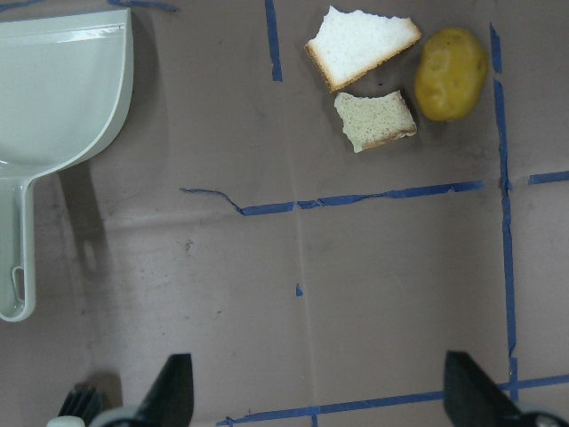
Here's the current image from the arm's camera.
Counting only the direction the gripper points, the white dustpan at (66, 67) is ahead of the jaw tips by 29 cm.
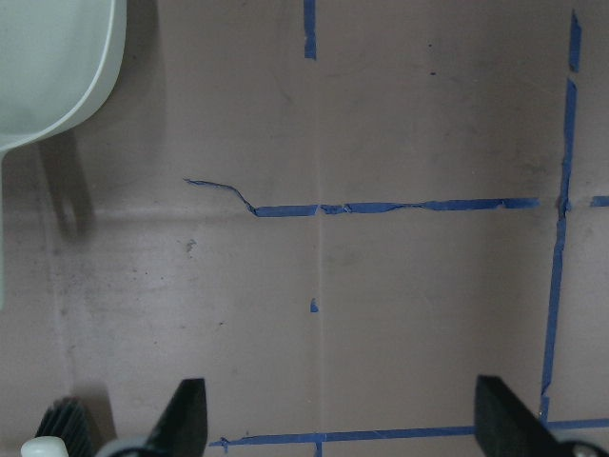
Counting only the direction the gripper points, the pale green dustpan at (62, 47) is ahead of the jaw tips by 24 cm.
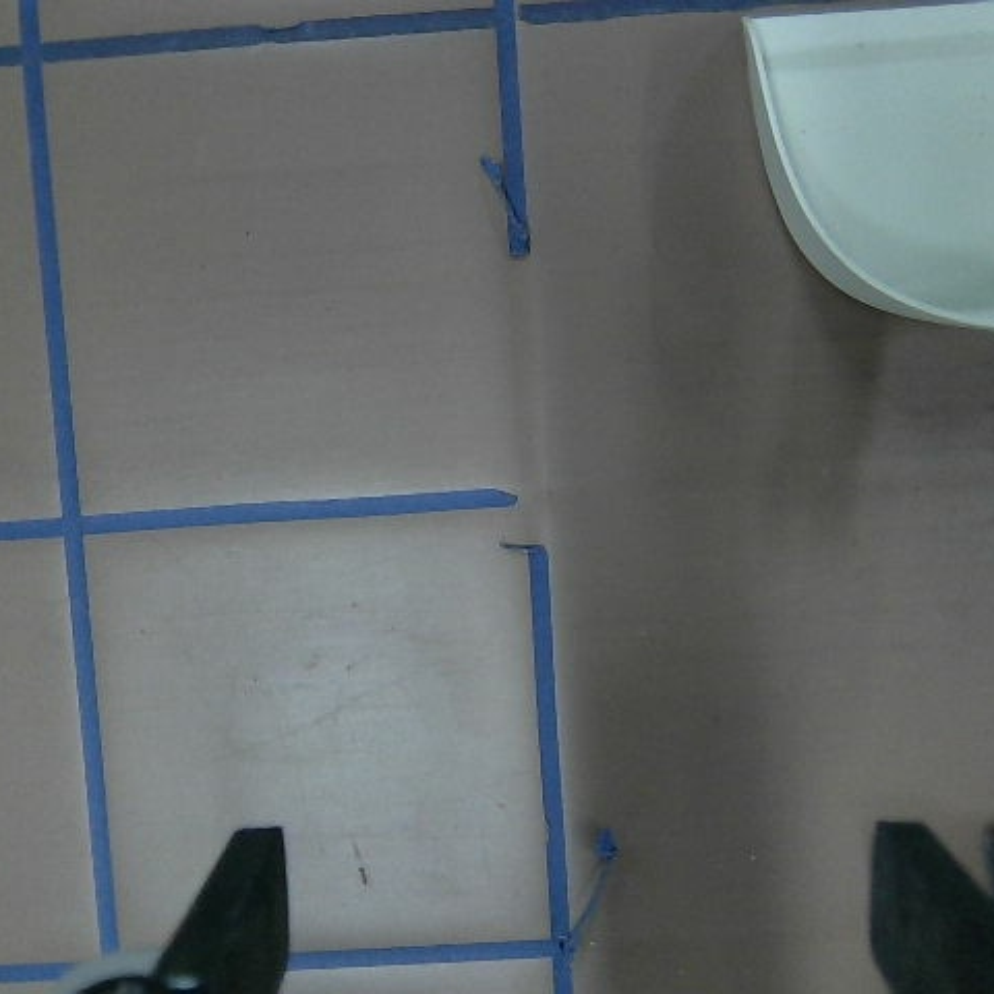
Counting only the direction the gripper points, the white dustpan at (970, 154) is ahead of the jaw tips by 34 cm.
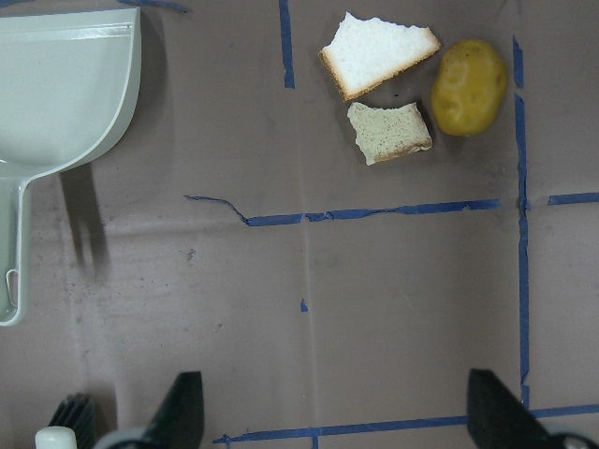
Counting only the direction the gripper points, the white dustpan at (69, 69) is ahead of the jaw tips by 30 cm.
